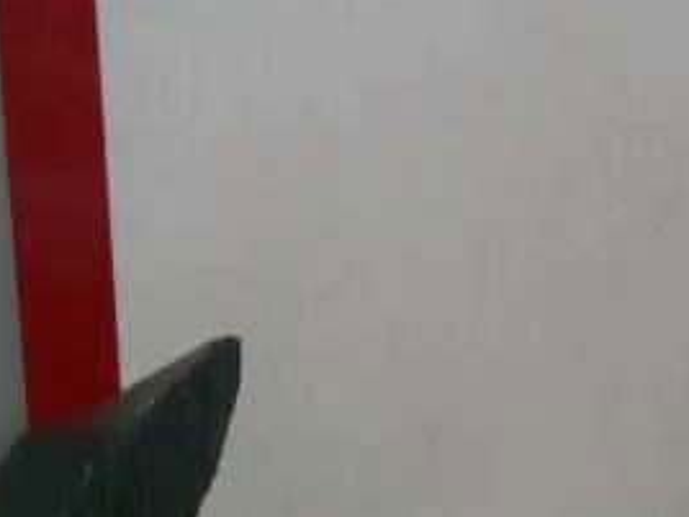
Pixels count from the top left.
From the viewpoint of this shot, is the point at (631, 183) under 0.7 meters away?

Yes.

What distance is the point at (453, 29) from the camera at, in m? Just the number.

0.411

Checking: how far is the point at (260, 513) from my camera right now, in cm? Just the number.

47.6

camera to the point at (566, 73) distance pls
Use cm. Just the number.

39.3

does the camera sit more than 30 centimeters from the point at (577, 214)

Yes.

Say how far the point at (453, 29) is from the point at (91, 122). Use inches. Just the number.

11.9

